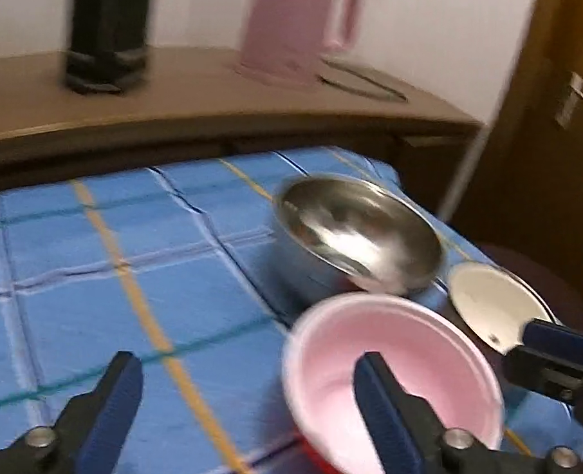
[request] Q: distance between the round pink plastic bowl @ (x=443, y=368) and the blue checked tablecloth @ (x=112, y=300) in centimeters? Round it.
[reply] approx. 20 centimeters
[request] Checking: how far is the blue checked tablecloth @ (x=112, y=300) from my camera right now in centimeters? Round it.
[reply] approx. 23 centimeters
[request] So how far away from us is the round pink plastic bowl @ (x=443, y=368) in this picture in centimeters? Round it.
[reply] approx. 21 centimeters
